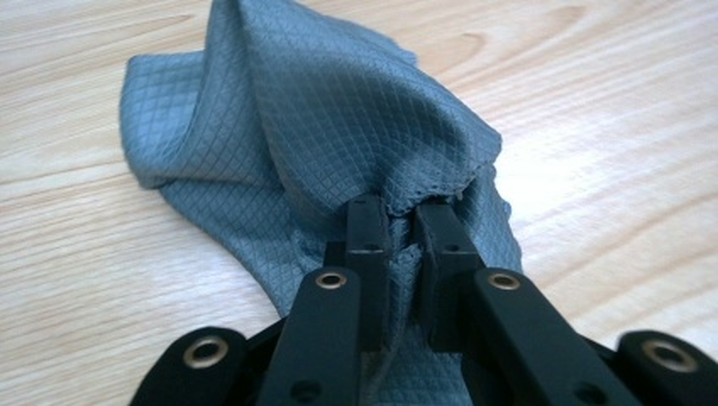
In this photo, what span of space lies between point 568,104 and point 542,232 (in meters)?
0.056

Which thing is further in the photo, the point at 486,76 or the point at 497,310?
the point at 486,76

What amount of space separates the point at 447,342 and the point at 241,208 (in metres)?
0.062

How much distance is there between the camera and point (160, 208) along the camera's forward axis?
12.3 cm

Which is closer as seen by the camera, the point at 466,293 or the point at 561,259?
the point at 466,293

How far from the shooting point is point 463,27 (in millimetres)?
158

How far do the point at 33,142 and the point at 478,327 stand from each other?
16.6 cm

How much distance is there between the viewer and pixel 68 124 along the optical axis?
0.459ft

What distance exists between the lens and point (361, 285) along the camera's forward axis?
7.5cm

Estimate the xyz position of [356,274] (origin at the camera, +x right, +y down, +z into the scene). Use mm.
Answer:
(0, 14, 70)

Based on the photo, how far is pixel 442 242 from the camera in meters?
0.077

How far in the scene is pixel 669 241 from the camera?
4.42 inches

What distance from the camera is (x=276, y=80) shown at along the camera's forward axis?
0.278ft

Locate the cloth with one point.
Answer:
[339,109]

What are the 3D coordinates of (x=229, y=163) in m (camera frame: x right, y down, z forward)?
(-0.033, -0.010, 0.095)

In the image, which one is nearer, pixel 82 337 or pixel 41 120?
pixel 82 337

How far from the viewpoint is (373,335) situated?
7.4 centimetres
